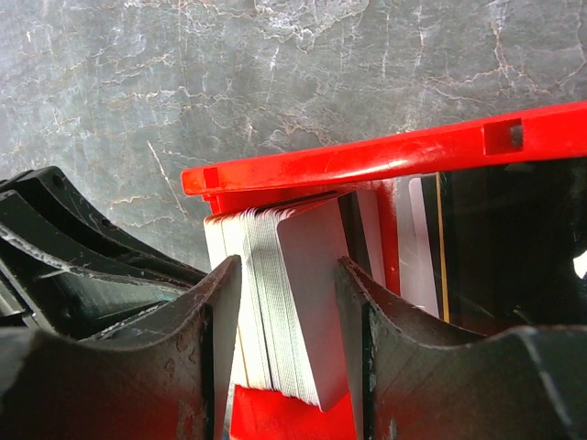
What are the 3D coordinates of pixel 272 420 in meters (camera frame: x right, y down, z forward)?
(-0.008, 0.086, 0.153)

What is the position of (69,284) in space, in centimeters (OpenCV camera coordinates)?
(-10.8, 3.1, 17.2)

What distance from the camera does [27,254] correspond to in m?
0.158

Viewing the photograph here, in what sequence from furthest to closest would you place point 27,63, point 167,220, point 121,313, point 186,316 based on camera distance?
1. point 27,63
2. point 167,220
3. point 121,313
4. point 186,316

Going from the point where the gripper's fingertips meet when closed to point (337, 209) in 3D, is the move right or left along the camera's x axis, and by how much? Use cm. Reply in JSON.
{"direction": "right", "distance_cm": 2.1}

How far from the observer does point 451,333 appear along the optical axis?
7.2 centimetres

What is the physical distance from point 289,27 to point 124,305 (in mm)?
166

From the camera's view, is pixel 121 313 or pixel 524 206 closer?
pixel 524 206

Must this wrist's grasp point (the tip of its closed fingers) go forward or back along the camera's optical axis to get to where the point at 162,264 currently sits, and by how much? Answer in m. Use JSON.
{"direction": "forward", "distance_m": 0.045}

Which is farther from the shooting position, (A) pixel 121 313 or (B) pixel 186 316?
(A) pixel 121 313

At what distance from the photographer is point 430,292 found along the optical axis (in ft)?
0.546

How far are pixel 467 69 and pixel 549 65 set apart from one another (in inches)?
1.08

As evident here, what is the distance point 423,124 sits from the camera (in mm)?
157

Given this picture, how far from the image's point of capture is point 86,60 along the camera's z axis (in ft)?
0.972

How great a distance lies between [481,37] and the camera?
139 mm

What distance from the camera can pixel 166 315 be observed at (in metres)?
0.087

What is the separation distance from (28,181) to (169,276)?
0.081m

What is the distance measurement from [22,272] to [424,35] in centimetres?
20.0

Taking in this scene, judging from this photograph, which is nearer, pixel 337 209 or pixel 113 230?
pixel 337 209

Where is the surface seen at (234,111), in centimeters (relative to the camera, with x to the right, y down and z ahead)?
(-3.5, -6.6, 21.7)

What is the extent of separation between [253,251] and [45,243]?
9.1 centimetres

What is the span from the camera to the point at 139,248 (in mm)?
196

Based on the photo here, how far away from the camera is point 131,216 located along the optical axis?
0.997 feet

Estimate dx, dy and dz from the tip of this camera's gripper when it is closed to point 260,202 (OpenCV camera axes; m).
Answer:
(-0.012, -0.026, 0.015)

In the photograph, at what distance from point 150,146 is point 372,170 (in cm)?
22.2

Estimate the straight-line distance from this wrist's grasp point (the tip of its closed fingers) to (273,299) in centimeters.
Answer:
1.7

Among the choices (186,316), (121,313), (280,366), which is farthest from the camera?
(121,313)
